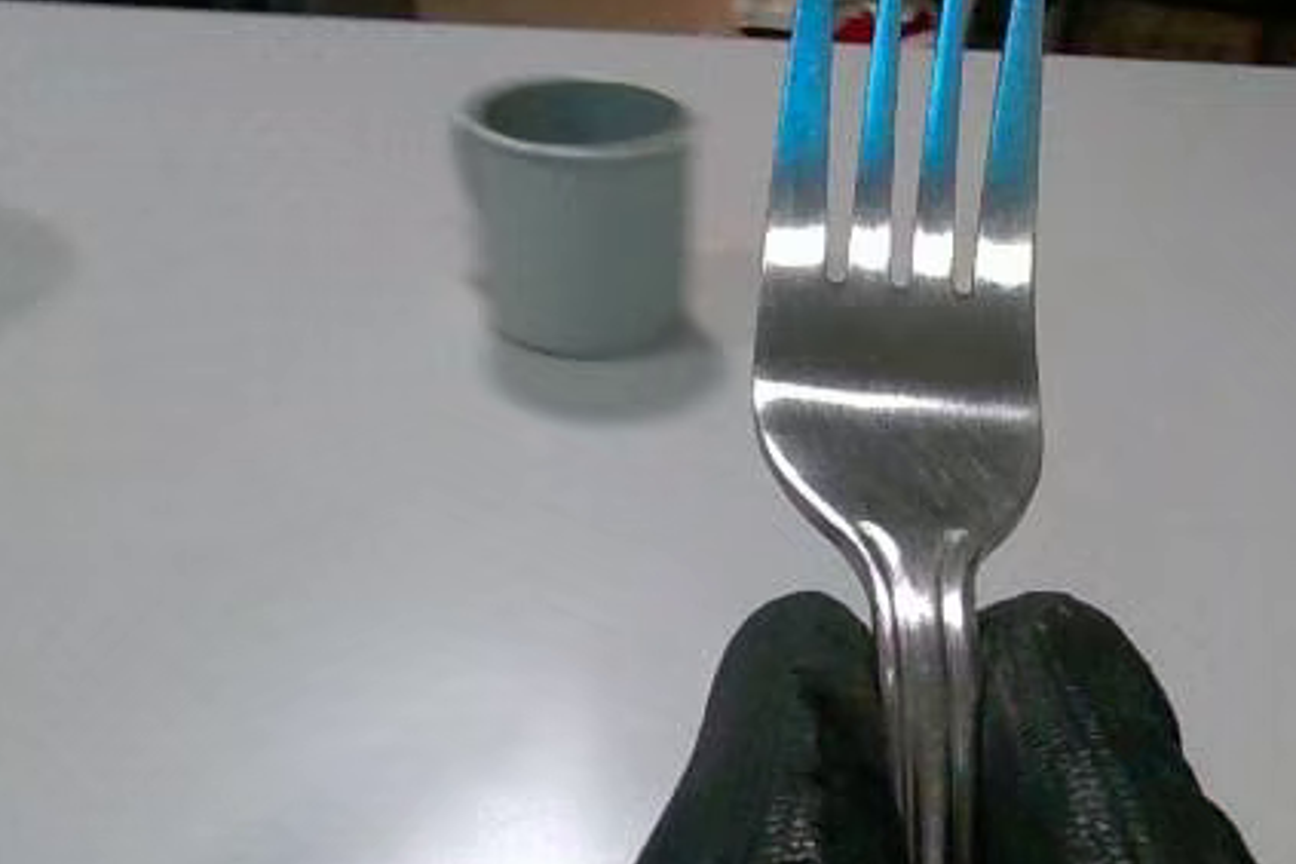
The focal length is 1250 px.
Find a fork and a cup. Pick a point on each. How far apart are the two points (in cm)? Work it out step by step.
Fork: at (893, 353), depth ≈ 11.7 cm
Cup: at (571, 160), depth ≈ 39.4 cm
Difference across the image ≈ 13.5 cm
Depth difference = 39.4 − 11.7 = 27.7 cm
Distance = √(difference across the image² + depth difference²) = √(13.5² + 27.7²) = 30.8 cm
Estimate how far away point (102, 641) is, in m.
0.320
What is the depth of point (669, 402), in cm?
42.9
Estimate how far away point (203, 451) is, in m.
0.389
